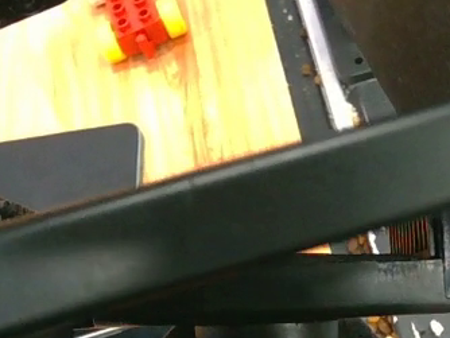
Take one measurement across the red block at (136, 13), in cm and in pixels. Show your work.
True span ≈ 3.2 cm
Endpoints: (112, 23), (154, 6)
Span in the image = √((154 - 112)² + (23 - 6)²) = 45 px
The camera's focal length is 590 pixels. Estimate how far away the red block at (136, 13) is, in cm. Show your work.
Distance from the camera = focal length × true span / span in the image = 590 × 3.2 / 45 = 42.0 cm
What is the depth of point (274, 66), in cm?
39.8
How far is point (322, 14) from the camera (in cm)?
41.1
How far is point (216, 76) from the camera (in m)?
0.404
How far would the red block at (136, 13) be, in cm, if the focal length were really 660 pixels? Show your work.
Distance from the camera = focal length × true span / span in the image = 660 × 3.2 / 45 = 46.9 cm
